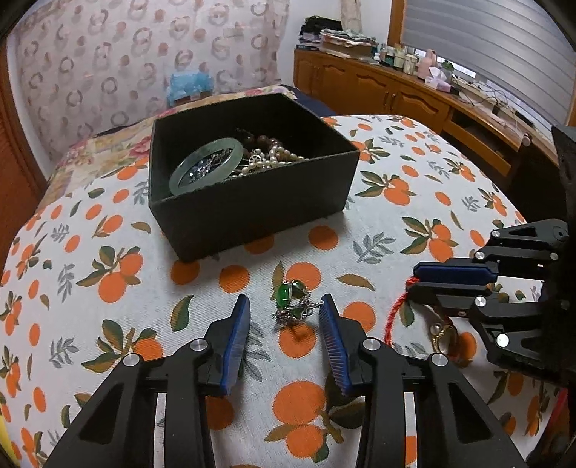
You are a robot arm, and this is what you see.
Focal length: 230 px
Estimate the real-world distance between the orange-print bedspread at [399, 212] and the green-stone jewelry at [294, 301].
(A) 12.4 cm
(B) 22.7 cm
A
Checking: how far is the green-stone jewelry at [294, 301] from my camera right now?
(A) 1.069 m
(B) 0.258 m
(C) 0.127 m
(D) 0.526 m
C
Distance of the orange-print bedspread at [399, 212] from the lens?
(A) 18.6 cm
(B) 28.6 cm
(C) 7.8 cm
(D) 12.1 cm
A
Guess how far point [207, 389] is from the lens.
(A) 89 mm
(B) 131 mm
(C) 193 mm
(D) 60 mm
D
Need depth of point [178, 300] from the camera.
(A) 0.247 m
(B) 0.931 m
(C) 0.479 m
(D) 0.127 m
D
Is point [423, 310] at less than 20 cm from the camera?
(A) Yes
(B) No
A
